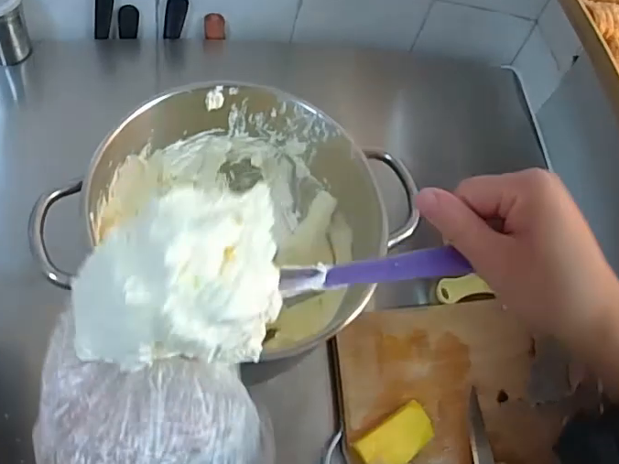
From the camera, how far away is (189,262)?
0.705 ft

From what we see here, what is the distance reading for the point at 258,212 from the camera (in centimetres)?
23.4

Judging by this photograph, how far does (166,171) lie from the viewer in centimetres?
52.7

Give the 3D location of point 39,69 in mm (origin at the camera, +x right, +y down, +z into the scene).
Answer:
(-374, -240, 717)

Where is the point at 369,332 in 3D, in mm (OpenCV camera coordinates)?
(69, 107, 610)

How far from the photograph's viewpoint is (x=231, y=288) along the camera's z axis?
0.214 metres

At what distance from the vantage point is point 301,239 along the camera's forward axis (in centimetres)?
57.4

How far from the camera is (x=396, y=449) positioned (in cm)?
54.6

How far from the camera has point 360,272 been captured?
277mm

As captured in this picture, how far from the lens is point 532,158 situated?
89.5 cm

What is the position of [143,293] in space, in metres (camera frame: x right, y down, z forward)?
(-0.064, 0.024, 0.212)

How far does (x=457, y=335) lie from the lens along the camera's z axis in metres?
0.637
